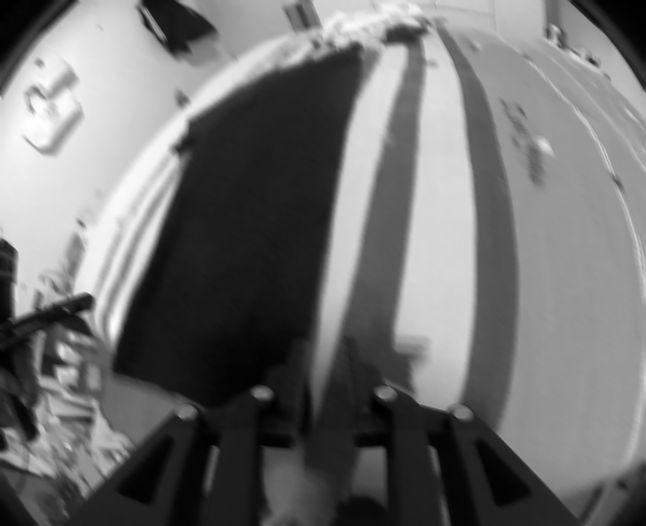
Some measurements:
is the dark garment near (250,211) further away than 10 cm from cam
Yes.
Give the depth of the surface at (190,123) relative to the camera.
48.2 cm.
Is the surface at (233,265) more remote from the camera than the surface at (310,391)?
Yes.
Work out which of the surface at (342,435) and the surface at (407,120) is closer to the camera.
The surface at (342,435).
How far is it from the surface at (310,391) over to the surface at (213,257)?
16.4 cm.
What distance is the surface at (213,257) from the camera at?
24.4 cm.
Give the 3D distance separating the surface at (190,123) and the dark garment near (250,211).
47.9 cm.
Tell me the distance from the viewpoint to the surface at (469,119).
22.7 cm.
